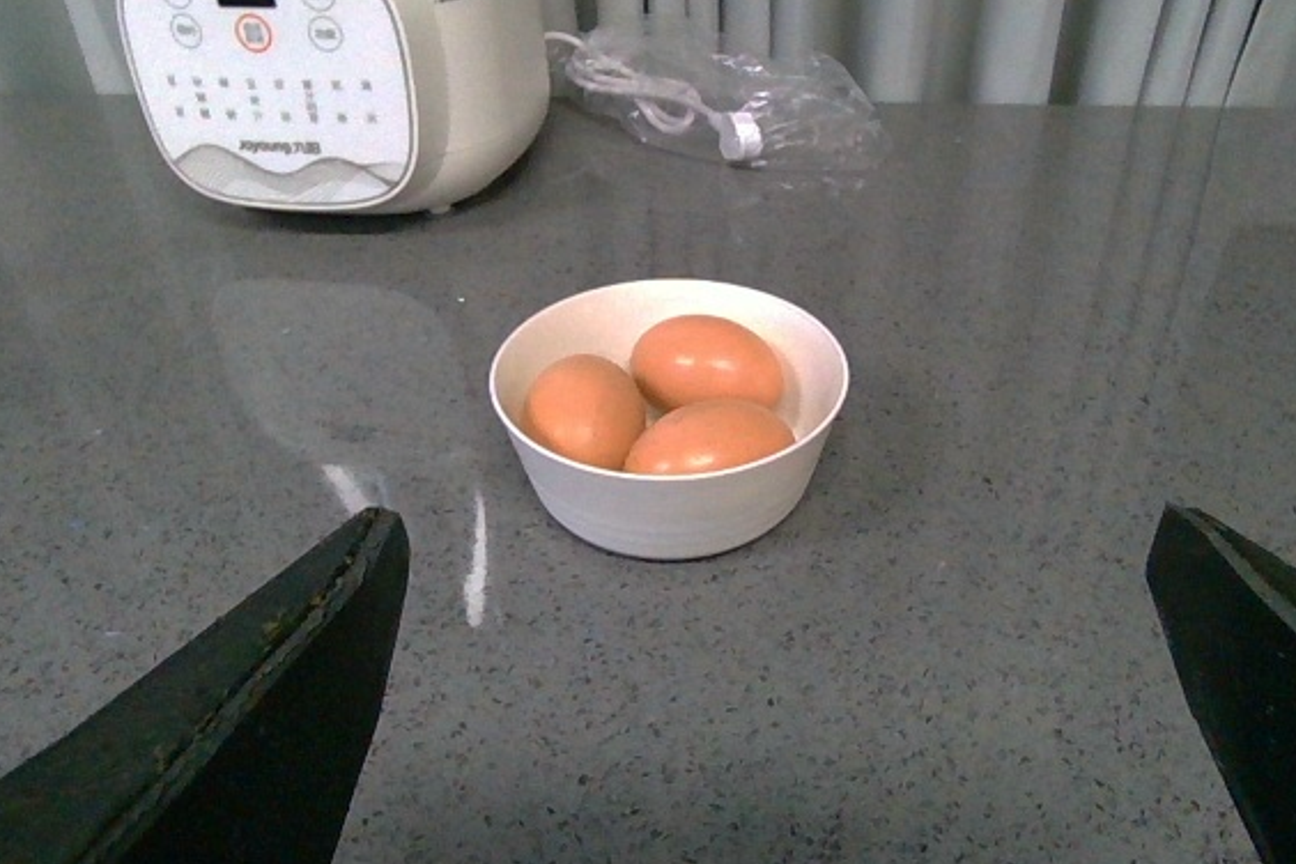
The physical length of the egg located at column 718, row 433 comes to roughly 2 inches.
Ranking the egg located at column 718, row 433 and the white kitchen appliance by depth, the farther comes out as the white kitchen appliance.
